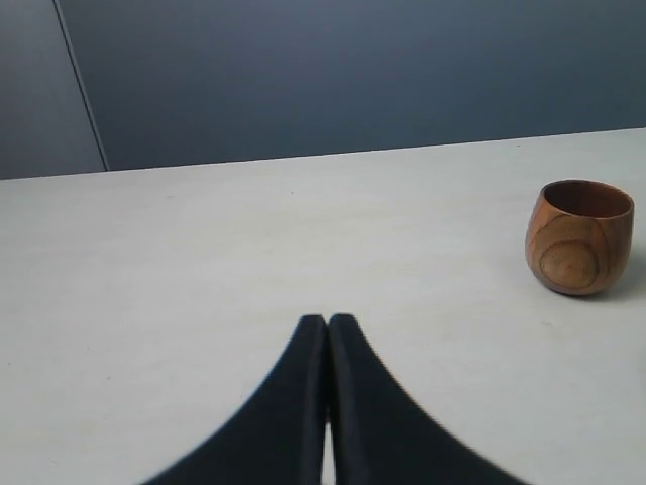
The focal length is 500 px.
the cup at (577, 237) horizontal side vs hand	right
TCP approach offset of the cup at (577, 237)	240 millimetres
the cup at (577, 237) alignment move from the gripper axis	right by 187 millimetres, down by 70 millimetres
